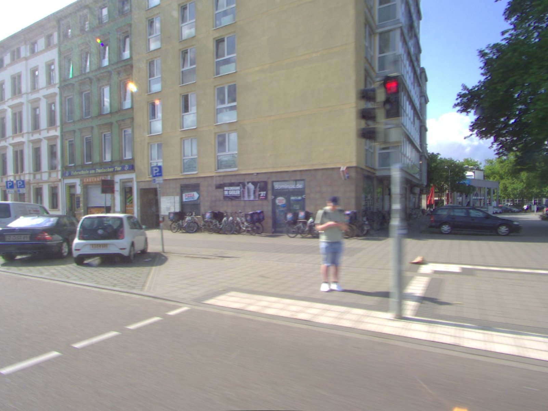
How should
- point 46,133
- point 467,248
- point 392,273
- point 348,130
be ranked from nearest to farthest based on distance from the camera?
point 348,130 < point 392,273 < point 467,248 < point 46,133

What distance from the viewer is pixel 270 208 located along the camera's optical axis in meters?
18.5

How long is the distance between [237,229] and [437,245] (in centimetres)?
974

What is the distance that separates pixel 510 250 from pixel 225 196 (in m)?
13.7

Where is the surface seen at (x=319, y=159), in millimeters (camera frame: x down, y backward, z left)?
(-2205, -17013, -2272)

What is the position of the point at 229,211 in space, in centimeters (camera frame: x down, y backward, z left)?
(33, -1977, 262)

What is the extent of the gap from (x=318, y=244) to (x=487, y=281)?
400cm

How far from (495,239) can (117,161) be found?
24.0m

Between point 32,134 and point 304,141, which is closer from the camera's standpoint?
point 304,141

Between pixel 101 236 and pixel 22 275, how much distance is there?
7.05 feet

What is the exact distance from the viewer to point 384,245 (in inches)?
525

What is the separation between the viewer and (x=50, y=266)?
371 inches

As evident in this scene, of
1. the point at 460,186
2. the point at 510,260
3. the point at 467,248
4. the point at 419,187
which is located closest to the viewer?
the point at 510,260

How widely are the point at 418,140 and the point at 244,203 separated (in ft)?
75.5

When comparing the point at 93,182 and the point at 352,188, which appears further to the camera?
the point at 93,182

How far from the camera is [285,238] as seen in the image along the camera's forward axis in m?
16.8

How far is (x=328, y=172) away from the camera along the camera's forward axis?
55.4 feet

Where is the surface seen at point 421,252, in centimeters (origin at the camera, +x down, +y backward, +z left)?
(151, -1138, -492)

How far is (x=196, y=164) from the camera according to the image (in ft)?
68.2

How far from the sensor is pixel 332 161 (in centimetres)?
1670

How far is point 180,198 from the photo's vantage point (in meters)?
21.7

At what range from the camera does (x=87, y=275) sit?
26.1ft

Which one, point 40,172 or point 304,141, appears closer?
point 304,141
